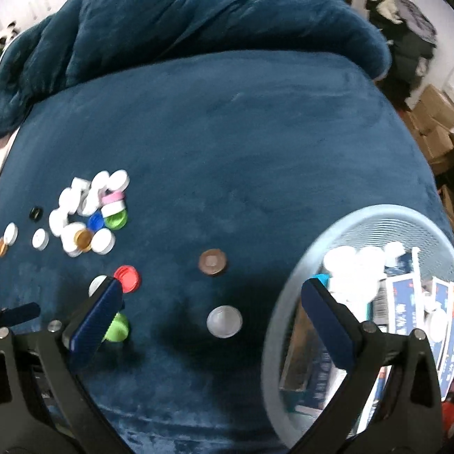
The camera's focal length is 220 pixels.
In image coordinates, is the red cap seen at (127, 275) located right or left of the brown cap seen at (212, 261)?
left
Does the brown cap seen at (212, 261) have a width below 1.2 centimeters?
no
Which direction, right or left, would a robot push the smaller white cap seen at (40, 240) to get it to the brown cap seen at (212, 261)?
right
